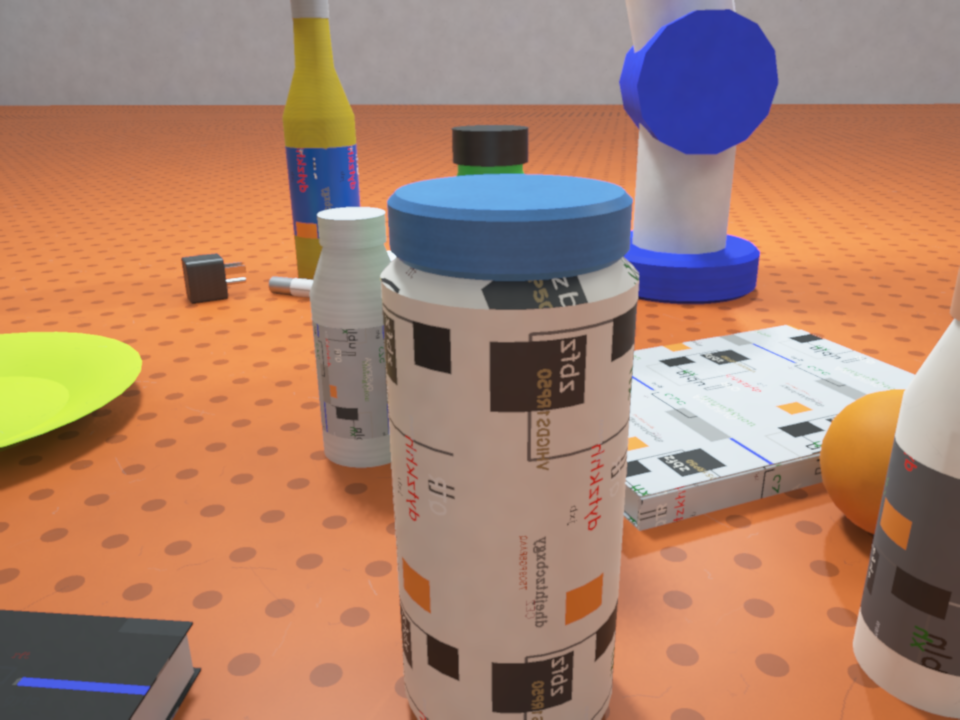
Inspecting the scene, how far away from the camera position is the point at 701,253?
61.8 centimetres

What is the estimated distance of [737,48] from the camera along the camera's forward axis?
21.53 inches

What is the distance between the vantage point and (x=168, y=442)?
39.5 cm

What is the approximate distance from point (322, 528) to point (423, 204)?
0.194 meters

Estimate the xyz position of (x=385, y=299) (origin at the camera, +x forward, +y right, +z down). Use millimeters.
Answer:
(182, -22, -14)

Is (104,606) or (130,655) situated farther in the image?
(104,606)

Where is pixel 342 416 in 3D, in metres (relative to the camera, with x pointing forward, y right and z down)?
(0.360, -0.064, 0.026)

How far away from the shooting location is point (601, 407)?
0.583 ft

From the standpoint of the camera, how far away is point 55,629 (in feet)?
0.776

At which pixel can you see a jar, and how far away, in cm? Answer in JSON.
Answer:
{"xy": [509, 439], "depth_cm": 17.2}

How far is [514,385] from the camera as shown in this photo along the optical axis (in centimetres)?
16.8

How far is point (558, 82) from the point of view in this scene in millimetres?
3389

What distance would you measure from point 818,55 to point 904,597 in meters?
3.472

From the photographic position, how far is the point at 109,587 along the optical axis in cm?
28.6

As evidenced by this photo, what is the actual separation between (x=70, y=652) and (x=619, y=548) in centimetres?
16.3

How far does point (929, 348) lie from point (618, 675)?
0.385m

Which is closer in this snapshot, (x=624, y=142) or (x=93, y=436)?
(x=93, y=436)

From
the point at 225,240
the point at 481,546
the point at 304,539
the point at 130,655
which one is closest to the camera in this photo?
the point at 481,546
